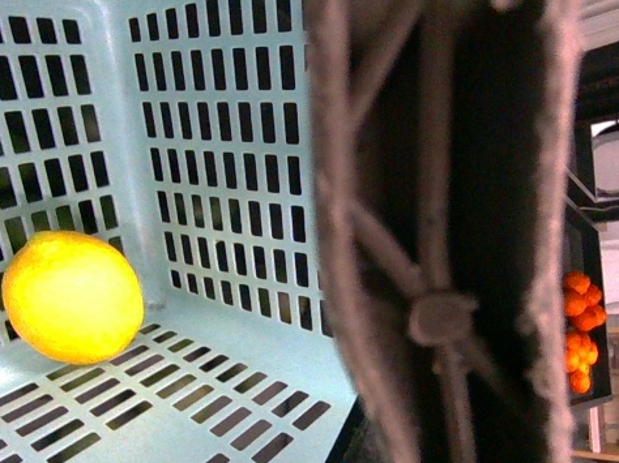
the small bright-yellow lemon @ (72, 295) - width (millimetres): 72
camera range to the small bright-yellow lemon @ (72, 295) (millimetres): 257
